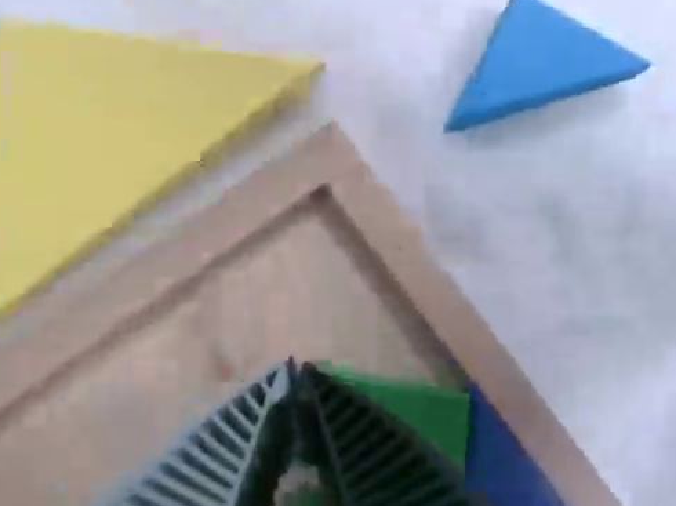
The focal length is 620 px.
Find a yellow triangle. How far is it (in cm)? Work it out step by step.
Location: (86, 148)
Edges: (1, 21), (139, 212)
Size in the image = sqrt((139 - 1)**2 + (212 - 21)**2) = 236 px
Physical size ~ 4.8 cm
Distance = focal length * physical size / size in the image = 620 * 4.8 / 236 = 12.6 cm
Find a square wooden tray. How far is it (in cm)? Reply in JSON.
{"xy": [404, 262], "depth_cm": 13.0}
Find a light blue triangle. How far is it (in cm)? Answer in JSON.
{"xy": [540, 64], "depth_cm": 13.5}
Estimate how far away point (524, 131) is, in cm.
14.2
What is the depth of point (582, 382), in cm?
13.8
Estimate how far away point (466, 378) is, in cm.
12.9
